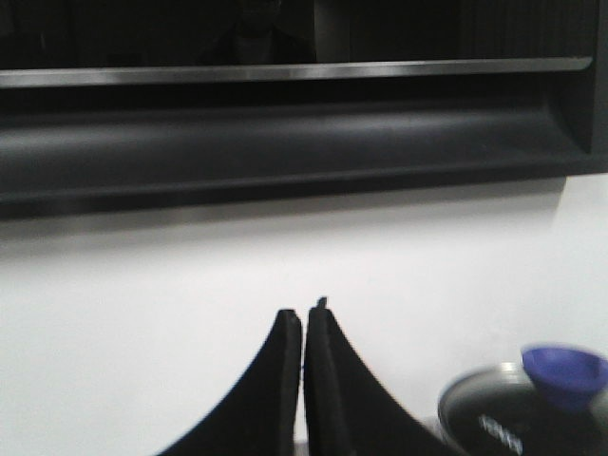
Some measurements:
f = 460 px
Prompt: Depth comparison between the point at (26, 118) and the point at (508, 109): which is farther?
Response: The point at (508, 109)

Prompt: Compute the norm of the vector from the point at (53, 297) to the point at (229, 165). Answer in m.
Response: 0.233 m

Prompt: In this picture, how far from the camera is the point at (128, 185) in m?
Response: 0.451 m

